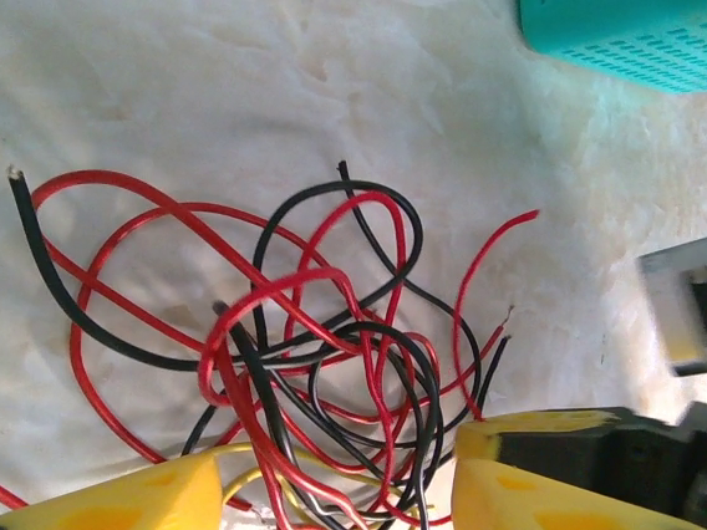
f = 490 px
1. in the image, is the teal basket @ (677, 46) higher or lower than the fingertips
Higher.
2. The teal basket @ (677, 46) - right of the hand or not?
Yes.
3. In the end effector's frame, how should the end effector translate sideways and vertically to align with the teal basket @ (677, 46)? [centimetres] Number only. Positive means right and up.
[17.2, 8.1]
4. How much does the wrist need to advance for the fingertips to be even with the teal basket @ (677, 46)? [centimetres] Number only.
20.9
